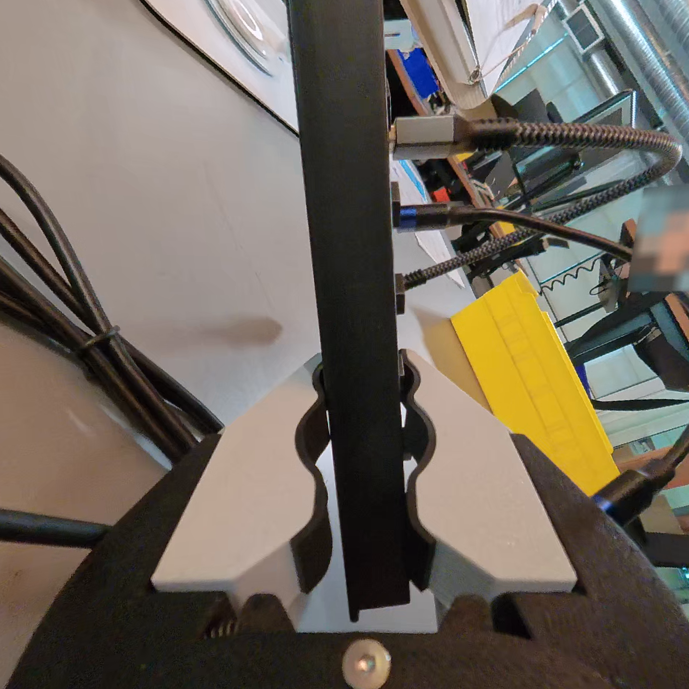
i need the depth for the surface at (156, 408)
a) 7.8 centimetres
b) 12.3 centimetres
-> b
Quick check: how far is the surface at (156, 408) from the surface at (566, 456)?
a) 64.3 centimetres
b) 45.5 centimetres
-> b
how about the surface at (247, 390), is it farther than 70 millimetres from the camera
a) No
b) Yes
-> b
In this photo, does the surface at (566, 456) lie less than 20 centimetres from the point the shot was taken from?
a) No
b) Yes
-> a
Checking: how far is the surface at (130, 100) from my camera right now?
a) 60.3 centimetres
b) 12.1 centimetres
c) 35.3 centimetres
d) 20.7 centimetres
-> d
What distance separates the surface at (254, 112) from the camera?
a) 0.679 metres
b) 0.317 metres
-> b
